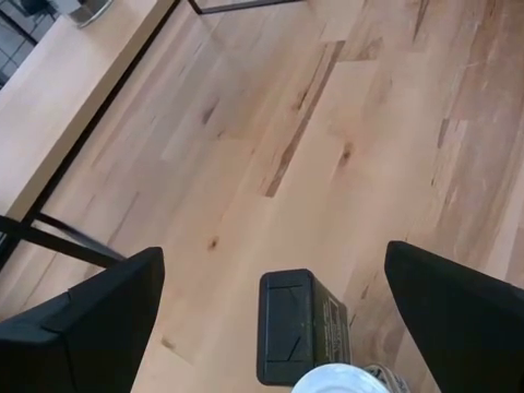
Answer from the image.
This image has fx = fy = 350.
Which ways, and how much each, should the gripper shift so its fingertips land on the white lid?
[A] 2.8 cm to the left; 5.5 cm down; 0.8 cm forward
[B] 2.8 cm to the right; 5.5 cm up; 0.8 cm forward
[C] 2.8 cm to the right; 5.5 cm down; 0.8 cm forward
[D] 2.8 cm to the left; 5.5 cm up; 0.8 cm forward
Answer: [C]
